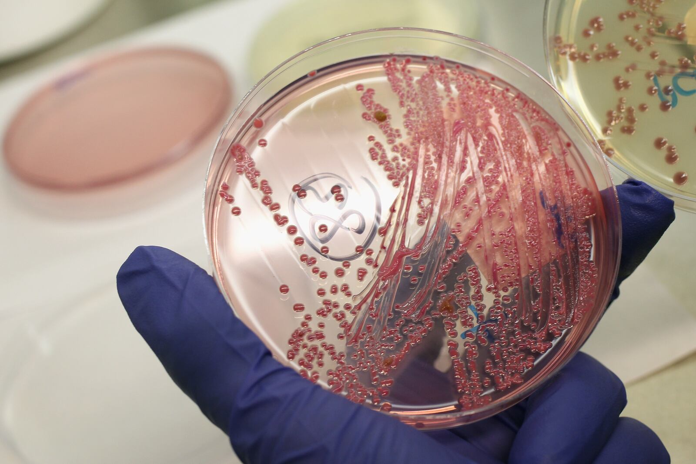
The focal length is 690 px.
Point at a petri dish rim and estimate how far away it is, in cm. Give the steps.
Position in the image: (515, 65)
Endpoints: (278, 65), (584, 340)
Apparent size = sqrt((584 - 278)^2 + (340 - 65)^2) = 411 px
True size ≈ 8.9 cm
Distance = focal length * true size / apparent size = 690 * 8.9 / 411 = 14.9 cm
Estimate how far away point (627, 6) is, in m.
0.18
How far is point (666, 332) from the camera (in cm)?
18.7
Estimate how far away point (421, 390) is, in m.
0.15
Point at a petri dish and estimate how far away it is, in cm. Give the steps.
Position in the image: (413, 222)
Endpoints: (226, 125), (597, 320)
Apparent size = sqrt((597 - 226)^2 + (320 - 125)^2) = 419 px
True size ≈ 9.2 cm
Distance = focal length * true size / apparent size = 690 * 9.2 / 419 = 15.2 cm
